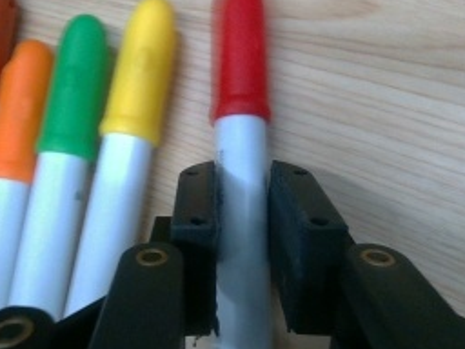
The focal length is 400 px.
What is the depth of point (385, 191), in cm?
10.9
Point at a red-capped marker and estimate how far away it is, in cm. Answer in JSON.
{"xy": [240, 51], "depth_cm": 11.3}
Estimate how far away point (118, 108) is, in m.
0.112
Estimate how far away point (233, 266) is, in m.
0.087
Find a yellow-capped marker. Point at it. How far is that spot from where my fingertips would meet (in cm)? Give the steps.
Where the fingertips would meet: pixel (234, 202), depth ≈ 11.2 cm
Yellow-capped marker: pixel (137, 71), depth ≈ 11.4 cm
Ahead = object depth - fingertip depth = 11.4 - 11.2 = 0.2 cm
Right of the fingertips ≈ -2.8 cm
Down from the fingertips ≈ -3.8 cm
Straight-line distance = √(ahead² + right² + down²) = √(0.2² + (-2.8)² + (-3.8)²) = 4.7 cm
